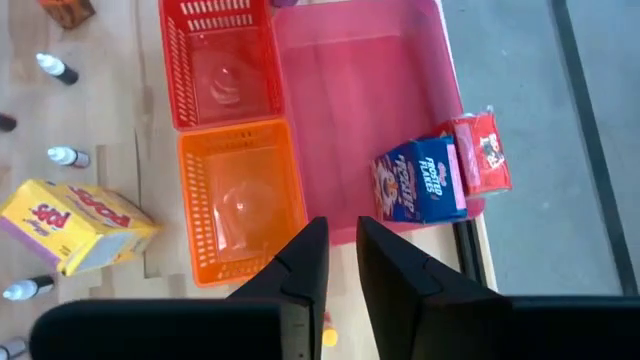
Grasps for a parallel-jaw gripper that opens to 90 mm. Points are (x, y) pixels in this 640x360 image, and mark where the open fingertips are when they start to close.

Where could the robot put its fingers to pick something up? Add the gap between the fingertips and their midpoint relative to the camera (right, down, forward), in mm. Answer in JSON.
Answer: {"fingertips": [[66, 176], [81, 141]], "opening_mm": 40, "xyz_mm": [-263, -22, 346]}

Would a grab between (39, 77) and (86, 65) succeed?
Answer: Yes

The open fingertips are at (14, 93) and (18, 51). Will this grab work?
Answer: No

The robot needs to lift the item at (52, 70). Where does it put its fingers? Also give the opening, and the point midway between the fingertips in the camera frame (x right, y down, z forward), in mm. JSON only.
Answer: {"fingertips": [[52, 86], [75, 60]], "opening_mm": 38, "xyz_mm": [-284, -118, 359]}

